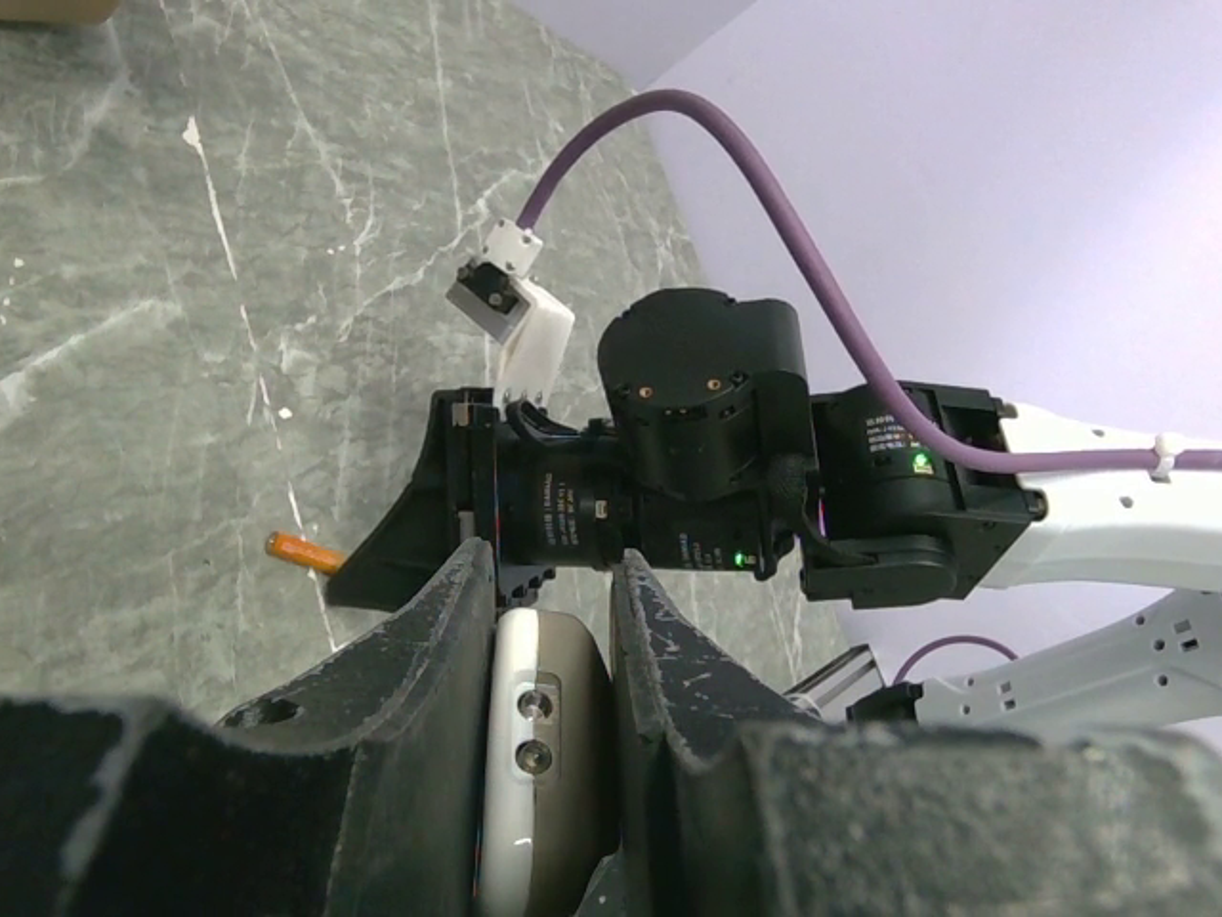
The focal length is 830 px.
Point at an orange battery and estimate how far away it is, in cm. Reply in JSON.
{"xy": [300, 553], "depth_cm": 38.9}
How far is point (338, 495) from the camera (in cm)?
42.7
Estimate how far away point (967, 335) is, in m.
0.807
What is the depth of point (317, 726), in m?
0.071
